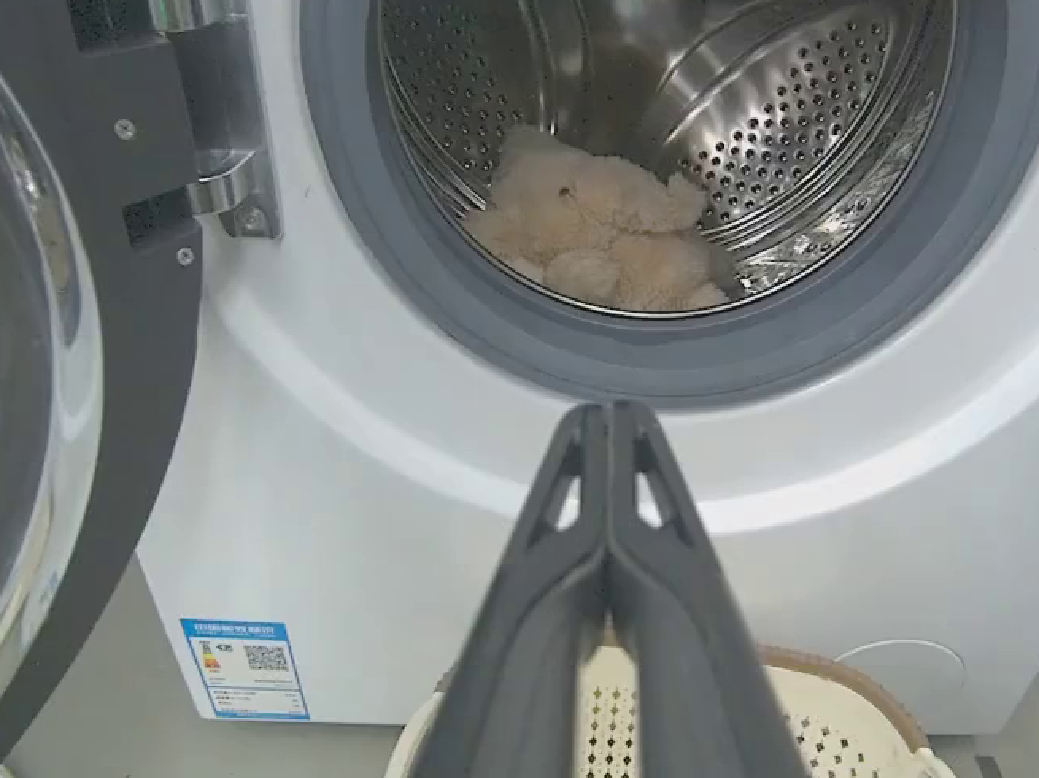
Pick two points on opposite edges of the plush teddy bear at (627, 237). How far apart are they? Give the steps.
Real size ≈ 18.3 cm
Opposite edges: (490, 193), (714, 265)
Size in pixels = √((714 − 490)² + (265 − 193)²) = 235 px
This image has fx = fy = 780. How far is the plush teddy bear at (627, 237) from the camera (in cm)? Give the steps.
Depth = focal length × real size ÷ size in pixels = 780 × 18.3 ÷ 235 = 60.7 cm
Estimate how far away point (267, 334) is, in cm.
40.4
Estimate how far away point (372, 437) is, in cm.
43.5
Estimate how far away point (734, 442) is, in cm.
45.7
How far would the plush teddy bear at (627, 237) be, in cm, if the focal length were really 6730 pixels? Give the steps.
Depth = focal length × real size ÷ size in pixels = 6730 × 18.3 ÷ 235 = 524.1 cm
